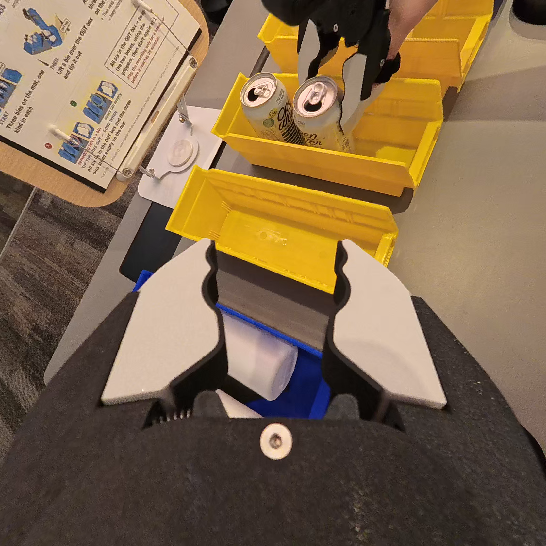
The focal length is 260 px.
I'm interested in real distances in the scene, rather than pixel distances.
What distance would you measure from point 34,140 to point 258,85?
294 mm

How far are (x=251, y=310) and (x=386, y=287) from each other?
339 millimetres

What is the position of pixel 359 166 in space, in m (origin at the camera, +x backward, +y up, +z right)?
(-0.310, 0.131, 0.106)

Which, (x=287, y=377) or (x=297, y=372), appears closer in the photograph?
(x=287, y=377)

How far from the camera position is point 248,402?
1.291 ft

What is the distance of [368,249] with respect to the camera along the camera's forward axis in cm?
36.7

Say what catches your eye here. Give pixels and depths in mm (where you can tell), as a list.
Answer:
- round disc (179,150): 538 mm
- instruction sheet (67,45): 311 mm
- white cup (264,361): 317 mm
- blue bin (308,395)
- grey table (495,249): 311 mm

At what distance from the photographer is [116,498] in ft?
0.15

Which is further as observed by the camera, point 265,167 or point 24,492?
point 265,167

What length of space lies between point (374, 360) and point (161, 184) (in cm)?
58.6

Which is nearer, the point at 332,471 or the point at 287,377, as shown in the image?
the point at 332,471

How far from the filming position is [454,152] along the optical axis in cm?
34.6

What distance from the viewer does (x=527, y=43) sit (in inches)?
13.08

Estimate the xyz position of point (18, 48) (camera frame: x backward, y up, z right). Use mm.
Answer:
(-290, 256, -289)

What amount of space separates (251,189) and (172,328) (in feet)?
1.07

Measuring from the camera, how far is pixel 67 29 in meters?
0.30

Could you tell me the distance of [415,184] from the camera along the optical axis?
1.016 feet

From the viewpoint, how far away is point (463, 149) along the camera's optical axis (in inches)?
13.47
